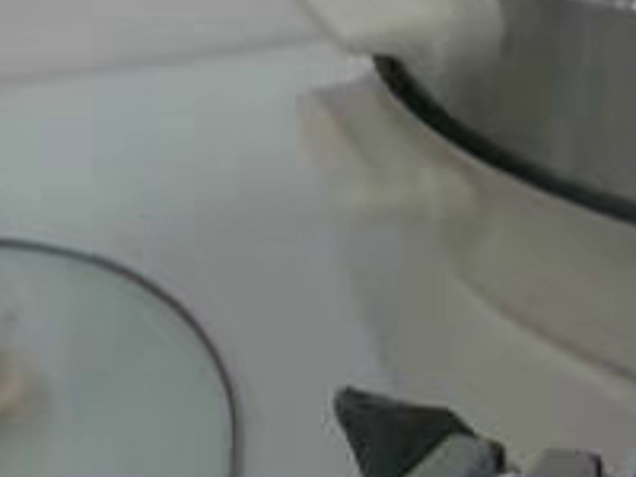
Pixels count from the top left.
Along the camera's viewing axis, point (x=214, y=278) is 20.5 inches out.
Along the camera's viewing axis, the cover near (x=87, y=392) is 17.8 inches out.
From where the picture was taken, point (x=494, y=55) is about 12.0 inches away.
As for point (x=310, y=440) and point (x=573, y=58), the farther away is point (x=310, y=440).
